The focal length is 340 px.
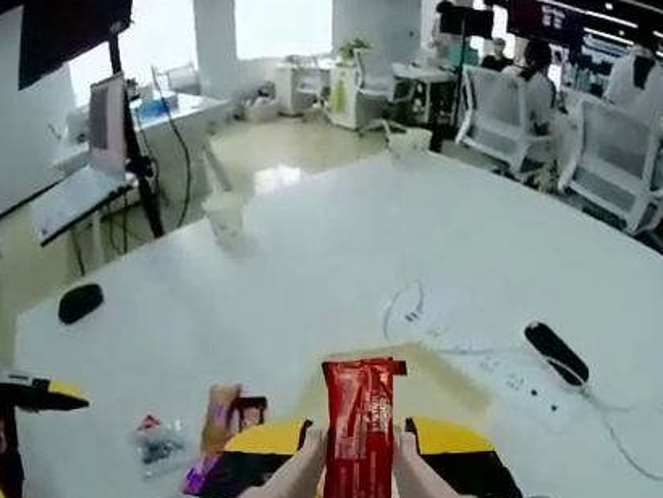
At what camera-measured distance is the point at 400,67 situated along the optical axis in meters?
3.547

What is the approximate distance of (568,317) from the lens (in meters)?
0.430

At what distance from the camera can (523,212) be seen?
27.54 inches

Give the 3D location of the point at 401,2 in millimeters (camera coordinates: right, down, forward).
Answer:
(1195, -4630, 5074)

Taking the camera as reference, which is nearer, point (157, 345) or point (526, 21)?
point (157, 345)

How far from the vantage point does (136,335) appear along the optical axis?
0.449 meters

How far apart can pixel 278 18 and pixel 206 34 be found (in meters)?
1.134

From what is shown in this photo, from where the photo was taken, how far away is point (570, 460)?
0.837 feet

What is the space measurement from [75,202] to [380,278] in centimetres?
70.8

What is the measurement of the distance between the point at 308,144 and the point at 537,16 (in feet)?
8.303

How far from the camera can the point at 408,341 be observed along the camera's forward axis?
1.264 ft

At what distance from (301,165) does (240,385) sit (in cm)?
277.8

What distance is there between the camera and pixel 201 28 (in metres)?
3.735

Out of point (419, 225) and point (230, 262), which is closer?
point (230, 262)

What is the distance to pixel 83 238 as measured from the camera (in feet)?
6.833

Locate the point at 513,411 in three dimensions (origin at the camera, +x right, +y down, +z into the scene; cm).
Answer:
(20.8, 18.9, 32.3)

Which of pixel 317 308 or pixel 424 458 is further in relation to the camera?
pixel 317 308
